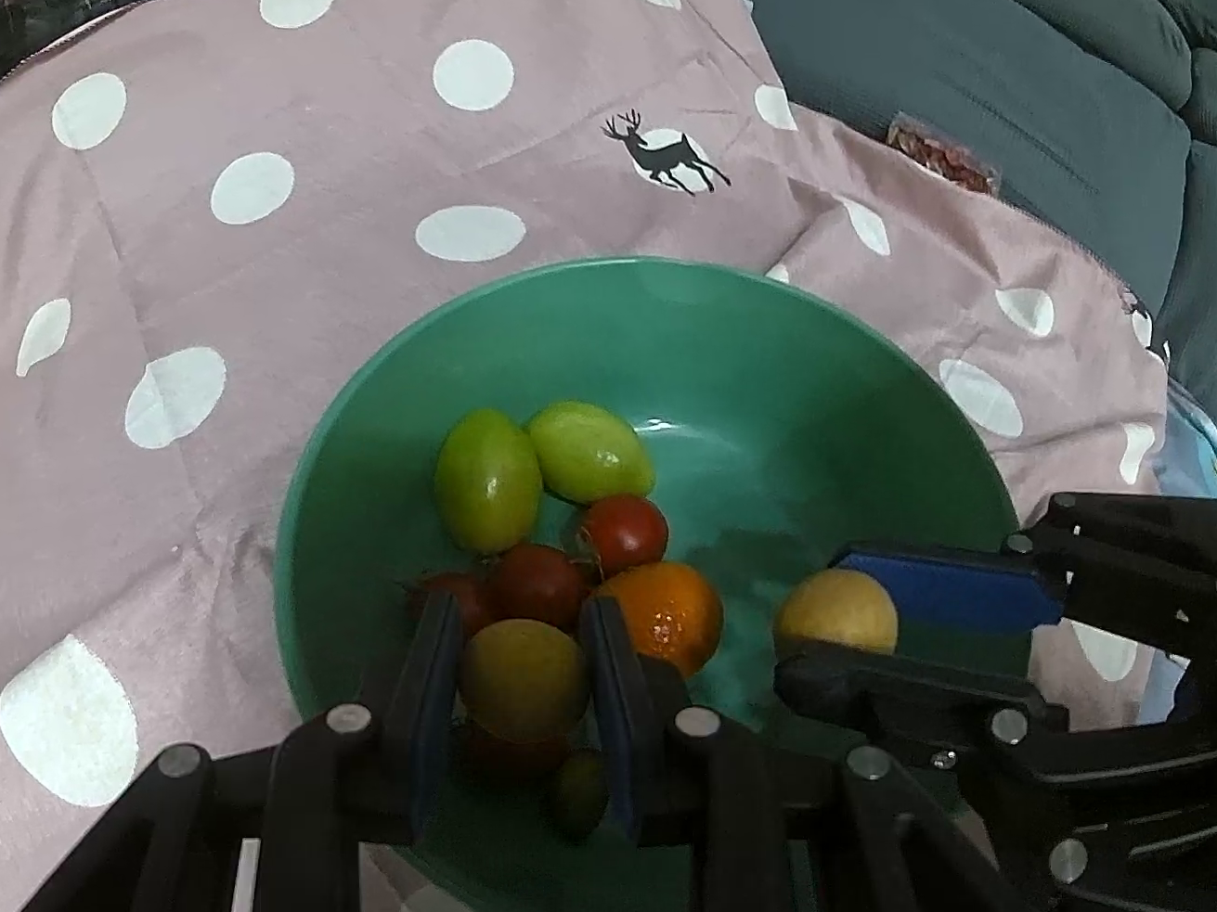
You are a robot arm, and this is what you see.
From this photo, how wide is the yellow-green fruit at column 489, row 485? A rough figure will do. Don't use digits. thirty-seven millimetres
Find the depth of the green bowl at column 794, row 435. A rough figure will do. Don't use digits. two hundred fourteen millimetres
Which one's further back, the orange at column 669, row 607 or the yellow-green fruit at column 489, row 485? the yellow-green fruit
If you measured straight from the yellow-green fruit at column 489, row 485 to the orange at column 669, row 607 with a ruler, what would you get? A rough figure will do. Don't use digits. seventy-two millimetres
